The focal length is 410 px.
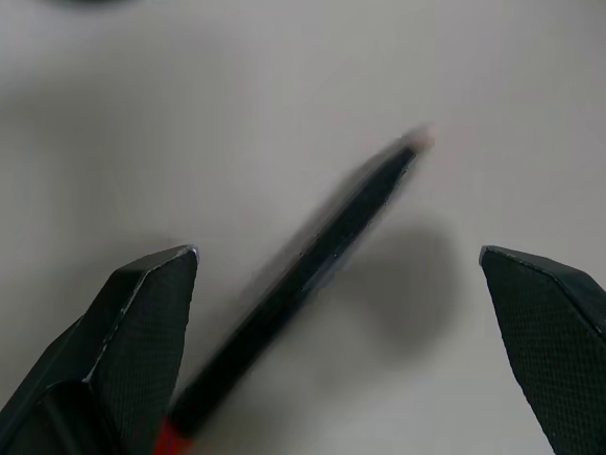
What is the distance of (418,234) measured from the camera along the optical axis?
11.1cm

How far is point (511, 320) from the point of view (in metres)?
0.087

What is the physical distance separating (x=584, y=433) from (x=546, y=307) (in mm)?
21

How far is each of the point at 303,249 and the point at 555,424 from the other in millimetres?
66

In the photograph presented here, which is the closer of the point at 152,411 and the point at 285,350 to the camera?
the point at 152,411

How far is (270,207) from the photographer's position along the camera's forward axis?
0.113 meters

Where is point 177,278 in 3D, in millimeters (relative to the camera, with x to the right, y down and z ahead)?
(-26, 11, 87)

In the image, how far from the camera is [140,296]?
6.9 centimetres

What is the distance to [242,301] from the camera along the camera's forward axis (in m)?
0.109

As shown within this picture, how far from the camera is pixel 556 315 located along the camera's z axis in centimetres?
7.2

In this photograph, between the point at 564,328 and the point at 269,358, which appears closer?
the point at 564,328

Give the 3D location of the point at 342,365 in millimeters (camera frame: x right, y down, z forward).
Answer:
(10, 35, 106)

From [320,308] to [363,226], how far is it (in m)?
0.025

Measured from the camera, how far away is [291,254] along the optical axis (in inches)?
4.38

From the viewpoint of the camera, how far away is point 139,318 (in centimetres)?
6.8

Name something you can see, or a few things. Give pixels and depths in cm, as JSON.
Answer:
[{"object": "black marker", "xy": [313, 258], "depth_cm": 11.1}]

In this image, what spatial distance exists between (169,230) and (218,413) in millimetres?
49
